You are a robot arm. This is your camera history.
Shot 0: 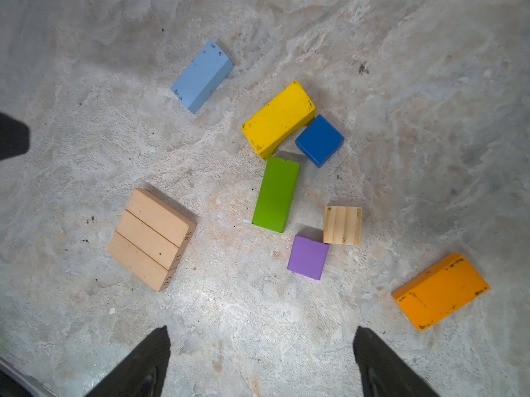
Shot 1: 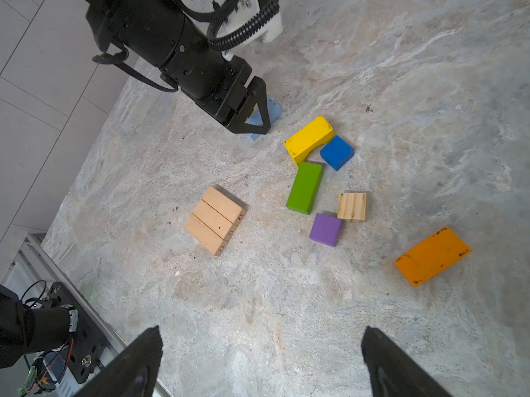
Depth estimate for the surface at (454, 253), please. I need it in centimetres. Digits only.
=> 20.8
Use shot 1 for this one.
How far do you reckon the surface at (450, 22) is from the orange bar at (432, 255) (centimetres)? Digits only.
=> 28.0
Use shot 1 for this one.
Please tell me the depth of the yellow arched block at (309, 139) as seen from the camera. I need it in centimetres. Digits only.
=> 29.0
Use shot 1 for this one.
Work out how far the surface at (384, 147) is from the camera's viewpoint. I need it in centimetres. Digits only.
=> 27.9
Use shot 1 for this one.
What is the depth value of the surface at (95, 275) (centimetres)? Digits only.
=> 40.9
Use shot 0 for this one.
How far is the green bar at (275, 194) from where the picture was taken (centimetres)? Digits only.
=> 20.0
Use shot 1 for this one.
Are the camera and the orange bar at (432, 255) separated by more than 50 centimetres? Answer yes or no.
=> No.
